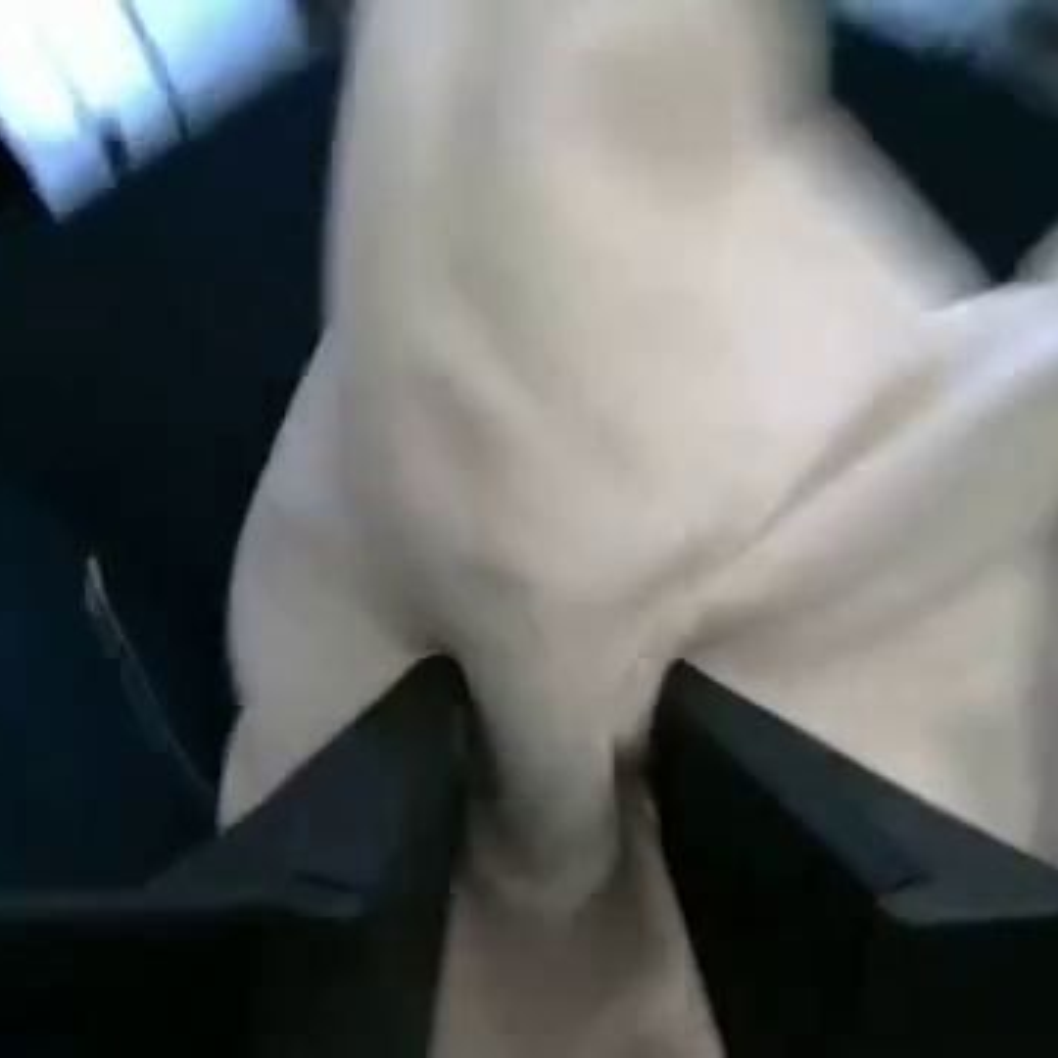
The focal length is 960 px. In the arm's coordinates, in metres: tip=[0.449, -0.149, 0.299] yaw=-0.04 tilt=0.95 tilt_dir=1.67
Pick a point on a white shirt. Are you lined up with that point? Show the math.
White shirt: at (553, 721)
Going straight down, the gripper lands at: (550, 695)
Gap right in the picture ≈ 0.001 m
Gap up in the picture ≈ -0.008 m
Picture right, in the arm's axes = (cos(yaw), sin(yaw)) = (cos(-0.04), sin(-0.04)) = (0.999, -0.040)
Picture up, in the arm's axes = (-sin(yaw), cos(yaw)) = (0.040, 0.999)
Move = gap right · picture right + gap up · picture up = 0.001 · (0.999, -0.040) + (-0.008) · (0.040, 0.999) = (0.001, -0.008) m
Target = tip + move = (0.449, -0.149) + (0.001, -0.008) = (0.450, -0.157) m
Length of the move = √(0.001² + (-0.008)²) = 0.008 m
Lined up (within 0.02 m)? 0.008 < 0.02, so yes
